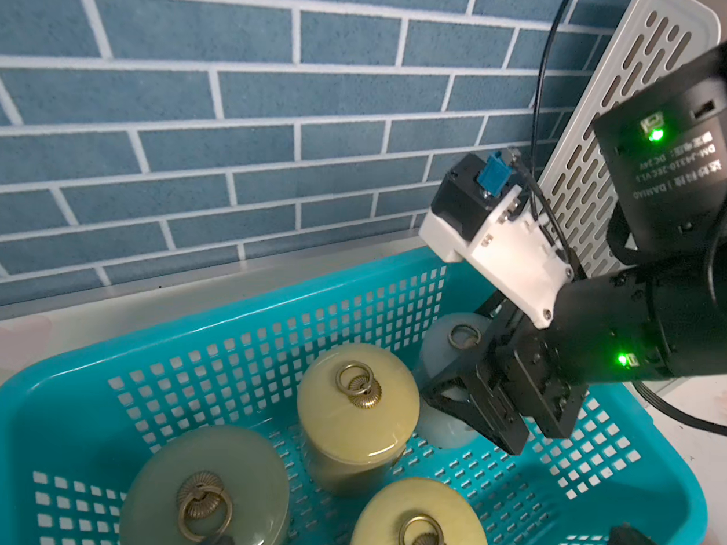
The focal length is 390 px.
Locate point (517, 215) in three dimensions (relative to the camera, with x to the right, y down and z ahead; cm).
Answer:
(8.0, -2.7, 19.3)

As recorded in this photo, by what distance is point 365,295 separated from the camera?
0.312 meters

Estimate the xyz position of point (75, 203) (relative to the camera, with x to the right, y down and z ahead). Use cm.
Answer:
(-22.8, -4.9, 36.1)

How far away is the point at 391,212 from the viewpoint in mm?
492

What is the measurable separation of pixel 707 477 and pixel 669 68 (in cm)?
36.4

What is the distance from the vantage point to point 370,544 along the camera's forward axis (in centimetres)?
19.9

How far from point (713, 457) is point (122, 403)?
20.92 inches

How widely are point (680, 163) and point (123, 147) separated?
36.8 cm

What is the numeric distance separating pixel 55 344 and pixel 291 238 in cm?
22.2

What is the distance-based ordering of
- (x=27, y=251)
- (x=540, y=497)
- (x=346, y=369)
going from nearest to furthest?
(x=346, y=369)
(x=540, y=497)
(x=27, y=251)

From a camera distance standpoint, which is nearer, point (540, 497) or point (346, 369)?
point (346, 369)

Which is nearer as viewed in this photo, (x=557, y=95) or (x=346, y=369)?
(x=346, y=369)

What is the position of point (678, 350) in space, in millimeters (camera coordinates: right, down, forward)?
(130, 30, 140)

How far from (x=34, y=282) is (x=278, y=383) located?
0.814 feet

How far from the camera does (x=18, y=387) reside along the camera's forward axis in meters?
0.228

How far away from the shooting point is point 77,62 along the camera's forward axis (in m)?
0.298

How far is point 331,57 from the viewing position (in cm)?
34.5

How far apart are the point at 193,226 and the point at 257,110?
0.128 meters

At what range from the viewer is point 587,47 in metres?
0.421

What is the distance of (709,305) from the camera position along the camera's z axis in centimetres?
13.3

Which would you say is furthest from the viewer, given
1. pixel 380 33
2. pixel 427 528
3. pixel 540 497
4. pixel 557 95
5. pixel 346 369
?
pixel 557 95

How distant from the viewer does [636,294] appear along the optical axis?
15.6cm

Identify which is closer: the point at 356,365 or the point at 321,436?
the point at 321,436
